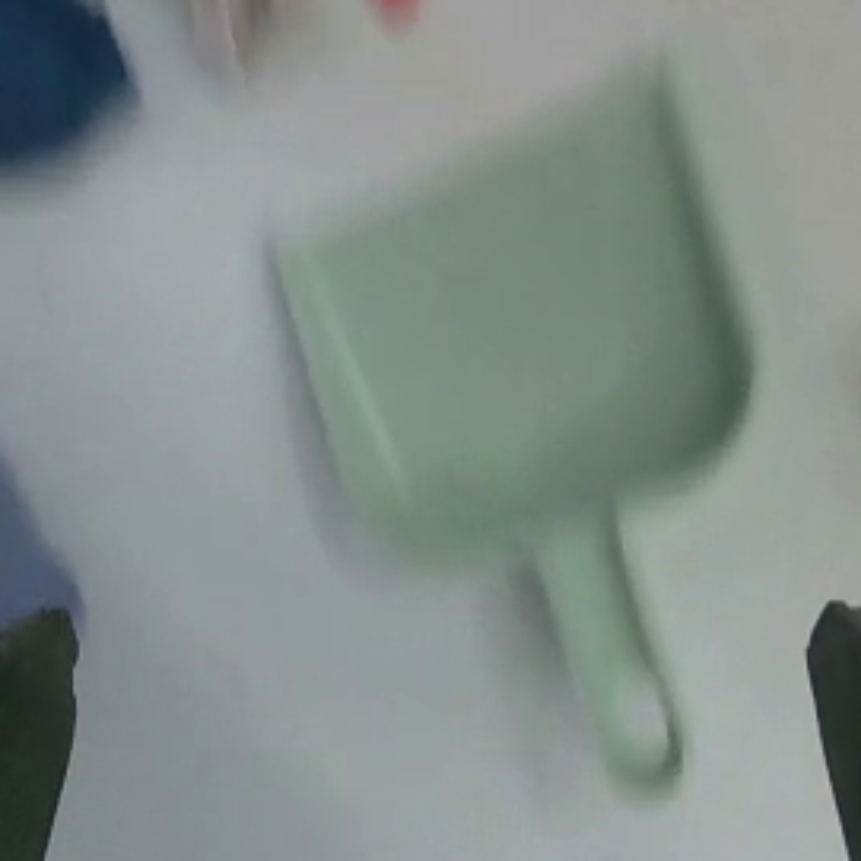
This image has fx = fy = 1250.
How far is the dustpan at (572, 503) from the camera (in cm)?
39.7
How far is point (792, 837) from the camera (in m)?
0.377
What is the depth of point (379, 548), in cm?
41.8
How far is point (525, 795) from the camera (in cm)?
40.5
